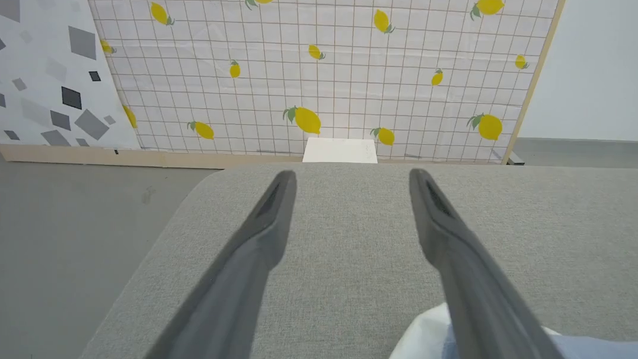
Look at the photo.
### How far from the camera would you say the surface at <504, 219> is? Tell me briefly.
0.312m.

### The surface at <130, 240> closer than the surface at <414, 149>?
Yes.

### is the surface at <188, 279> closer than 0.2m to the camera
No.

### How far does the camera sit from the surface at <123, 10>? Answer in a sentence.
That's 0.714m.

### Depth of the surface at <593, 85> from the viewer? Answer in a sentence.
Its depth is about 0.883m.

